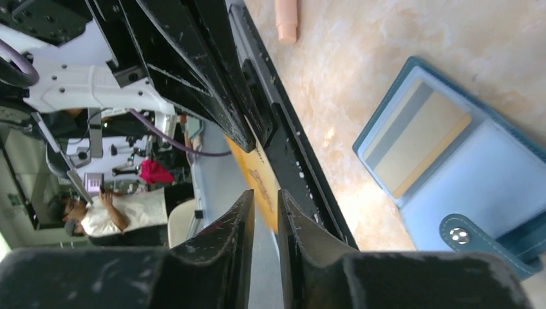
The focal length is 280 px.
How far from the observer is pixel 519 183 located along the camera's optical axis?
0.490 feet

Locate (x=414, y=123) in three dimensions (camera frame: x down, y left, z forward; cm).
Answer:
(-2.5, -11.1, 21.7)

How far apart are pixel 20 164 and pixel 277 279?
4.685 m

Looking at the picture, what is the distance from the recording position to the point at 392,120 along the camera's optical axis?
23.7cm

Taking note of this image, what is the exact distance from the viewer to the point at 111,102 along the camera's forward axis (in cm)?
41.4

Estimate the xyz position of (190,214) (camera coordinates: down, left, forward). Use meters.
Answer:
(0.326, 0.463, 1.554)

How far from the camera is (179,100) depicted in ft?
0.575

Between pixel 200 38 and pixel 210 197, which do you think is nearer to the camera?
pixel 200 38

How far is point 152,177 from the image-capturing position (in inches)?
111.64

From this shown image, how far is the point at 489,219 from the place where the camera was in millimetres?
159

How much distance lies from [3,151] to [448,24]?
494.7cm

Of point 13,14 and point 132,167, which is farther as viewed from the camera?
point 132,167

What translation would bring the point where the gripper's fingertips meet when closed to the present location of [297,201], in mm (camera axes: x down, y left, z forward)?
(43, -38, 242)

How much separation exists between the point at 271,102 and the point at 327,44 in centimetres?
15.6

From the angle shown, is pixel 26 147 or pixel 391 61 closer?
pixel 391 61

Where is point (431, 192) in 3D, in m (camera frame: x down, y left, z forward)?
(0.027, -0.115, 0.202)

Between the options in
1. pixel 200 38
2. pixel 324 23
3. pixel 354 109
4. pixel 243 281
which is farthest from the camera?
pixel 324 23

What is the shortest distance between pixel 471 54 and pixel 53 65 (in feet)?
1.606

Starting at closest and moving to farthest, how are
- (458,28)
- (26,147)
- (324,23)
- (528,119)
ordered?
(528,119)
(458,28)
(324,23)
(26,147)

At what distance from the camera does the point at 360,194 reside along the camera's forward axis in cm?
28.4

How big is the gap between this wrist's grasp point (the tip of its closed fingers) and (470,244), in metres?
0.117

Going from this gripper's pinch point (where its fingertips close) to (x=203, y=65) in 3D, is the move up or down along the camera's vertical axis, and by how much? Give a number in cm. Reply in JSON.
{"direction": "up", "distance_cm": 6.5}

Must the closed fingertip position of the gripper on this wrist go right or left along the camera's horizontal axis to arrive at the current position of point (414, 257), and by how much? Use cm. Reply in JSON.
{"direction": "right", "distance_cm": 2.1}

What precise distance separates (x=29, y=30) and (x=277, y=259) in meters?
0.394

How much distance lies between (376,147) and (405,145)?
31 millimetres

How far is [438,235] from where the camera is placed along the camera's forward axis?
0.189 m

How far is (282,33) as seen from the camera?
390mm
